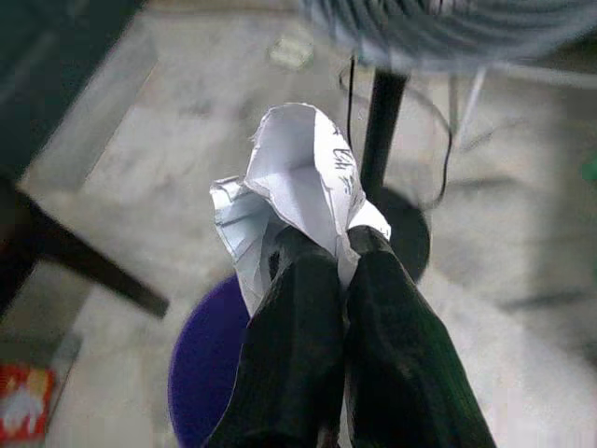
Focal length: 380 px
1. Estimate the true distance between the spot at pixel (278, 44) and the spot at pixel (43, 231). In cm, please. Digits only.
82.6
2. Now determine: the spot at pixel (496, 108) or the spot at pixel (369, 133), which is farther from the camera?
spot at pixel (496, 108)
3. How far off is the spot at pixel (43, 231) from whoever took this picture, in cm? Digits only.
42.7
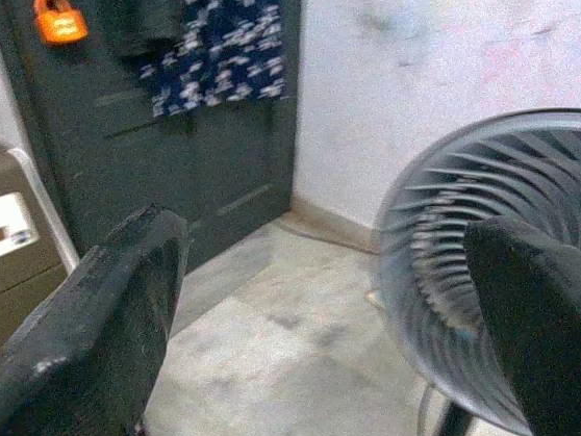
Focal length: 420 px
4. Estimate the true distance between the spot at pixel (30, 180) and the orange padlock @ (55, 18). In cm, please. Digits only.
48.5
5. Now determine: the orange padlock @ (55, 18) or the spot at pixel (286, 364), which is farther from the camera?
spot at pixel (286, 364)
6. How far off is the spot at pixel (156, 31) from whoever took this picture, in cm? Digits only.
77.9
